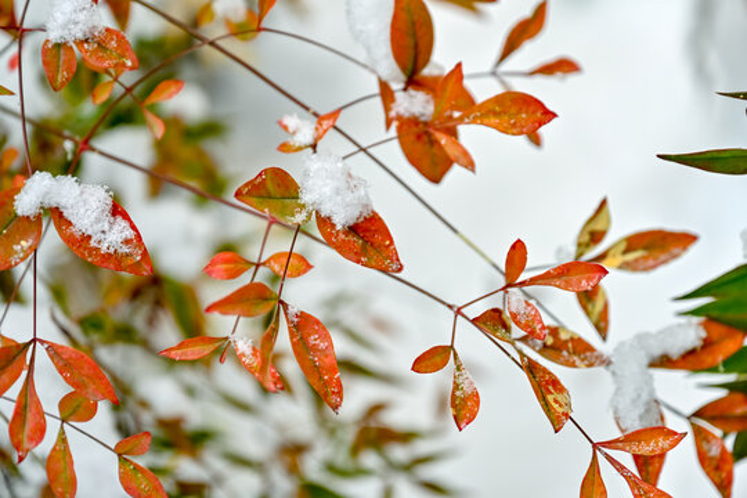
1. How much jaw opening does the orange leaf at [645, 251] require in inches?
Somewhere near 0.6 inches.
2. What is the real-world size of the orange leaf at [645, 251] at its longest in inches?
It comes to about 1.6 inches.
3. Depth of the orange leaf at [645, 251] from the viewer in inches?
I'd say 13.0 inches.
